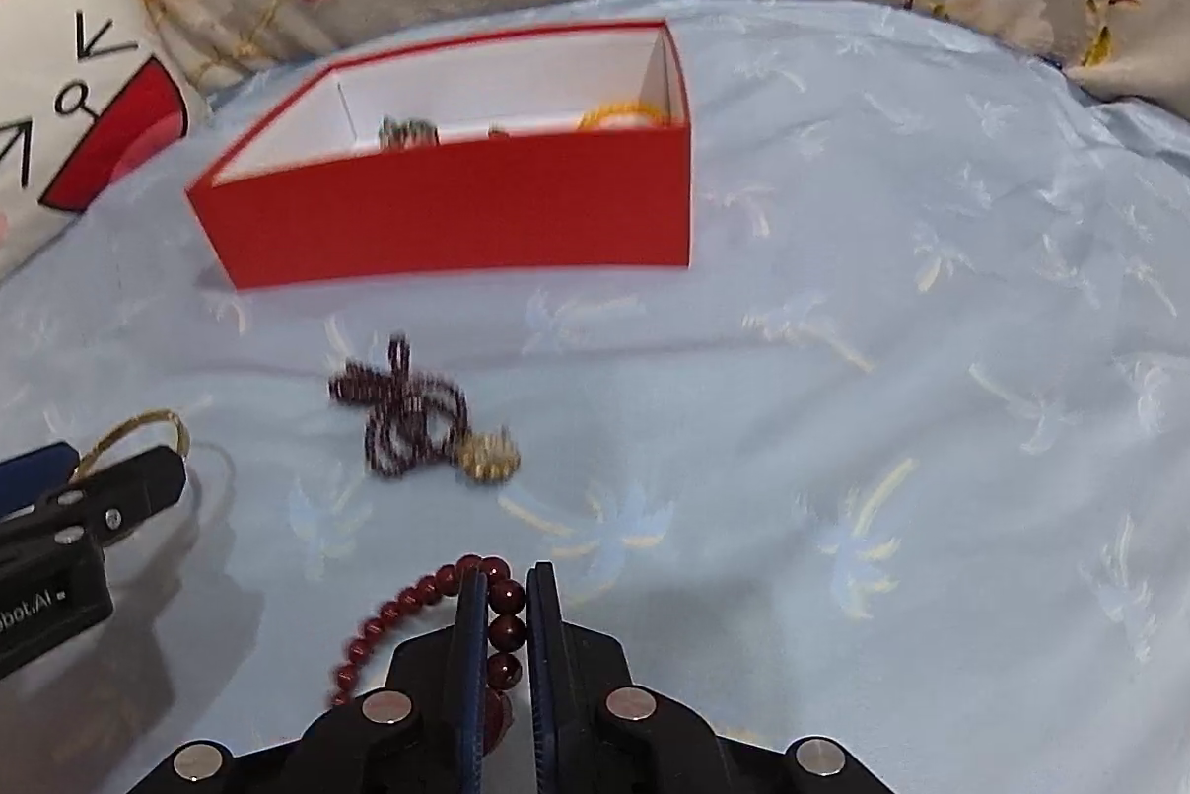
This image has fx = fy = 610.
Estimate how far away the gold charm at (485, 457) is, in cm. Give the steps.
Physical span ~ 2.0 cm
Opposite edges: (456, 461), (520, 453)
Span in pixels = sqrt((520 - 456)**2 + (461 - 453)**2) = 64 px
Distance = focal length * physical span / span in pixels = 610 * 2.0 / 64 = 19.1 cm
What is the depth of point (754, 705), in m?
0.133
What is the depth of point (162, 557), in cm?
19.3
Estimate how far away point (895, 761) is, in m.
0.113
